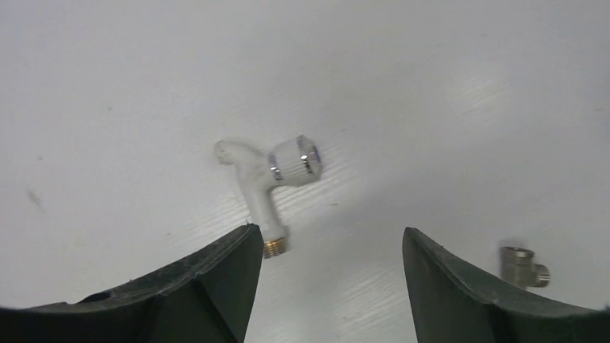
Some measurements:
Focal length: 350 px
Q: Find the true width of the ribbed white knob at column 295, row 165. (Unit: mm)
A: I'd put it at 40 mm.
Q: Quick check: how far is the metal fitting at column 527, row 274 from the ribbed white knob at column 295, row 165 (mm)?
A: Straight line: 216 mm.
